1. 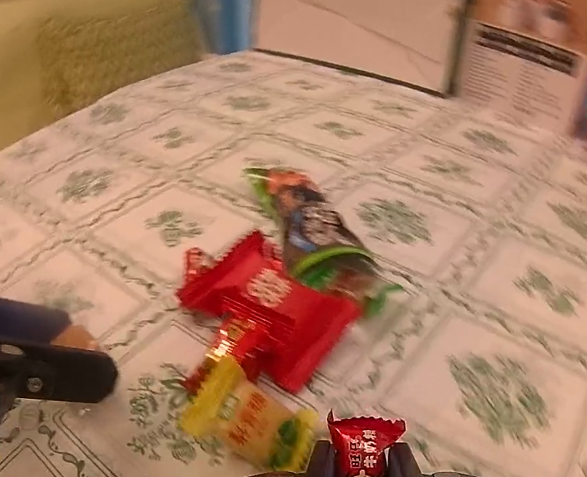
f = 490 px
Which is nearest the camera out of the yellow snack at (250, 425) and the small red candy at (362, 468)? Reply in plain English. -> In the depth comparison of the yellow snack at (250, 425) and the small red candy at (362, 468), the closer one is the small red candy.
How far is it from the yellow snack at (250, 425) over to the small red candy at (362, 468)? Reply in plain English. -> The distance of the yellow snack at (250, 425) from the small red candy at (362, 468) is about 5.0cm.
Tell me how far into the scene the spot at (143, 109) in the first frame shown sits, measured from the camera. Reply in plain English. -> The spot at (143, 109) in the first frame shown lies at roughly 45.0cm from the camera.
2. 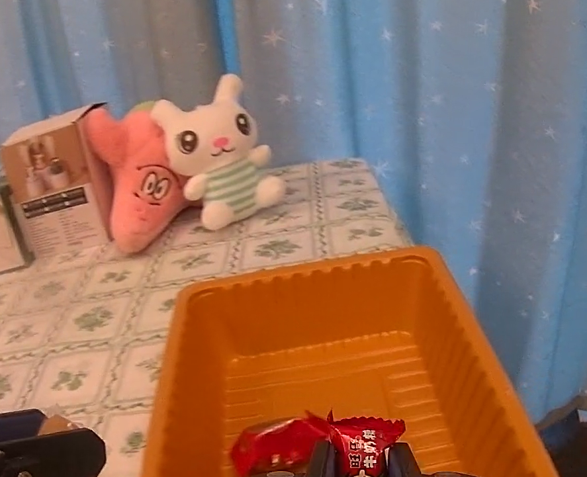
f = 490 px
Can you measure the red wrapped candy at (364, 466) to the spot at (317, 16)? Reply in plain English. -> The red wrapped candy at (364, 466) and the spot at (317, 16) sit about 71.0cm from each other.
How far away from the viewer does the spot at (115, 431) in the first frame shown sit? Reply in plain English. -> The spot at (115, 431) in the first frame shown sits 17.3cm from the camera.
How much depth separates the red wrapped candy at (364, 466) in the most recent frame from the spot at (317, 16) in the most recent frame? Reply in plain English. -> How much farther the spot at (317, 16) in the most recent frame is than the red wrapped candy at (364, 466) in the most recent frame from the camera: 58.5cm.
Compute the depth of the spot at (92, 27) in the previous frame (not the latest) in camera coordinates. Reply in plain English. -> The spot at (92, 27) in the previous frame (not the latest) has a depth from the camera of 109.2cm.
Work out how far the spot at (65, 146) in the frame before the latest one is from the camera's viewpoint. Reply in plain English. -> The scene depth at the spot at (65, 146) in the frame before the latest one is 39.0cm.
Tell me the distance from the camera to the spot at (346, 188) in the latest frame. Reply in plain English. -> The spot at (346, 188) in the latest frame sits 68.8cm from the camera.
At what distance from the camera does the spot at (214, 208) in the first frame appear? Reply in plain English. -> The spot at (214, 208) in the first frame appears at a camera distance of 30.5cm.
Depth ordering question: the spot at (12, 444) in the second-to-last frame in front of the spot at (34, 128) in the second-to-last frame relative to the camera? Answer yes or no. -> Yes
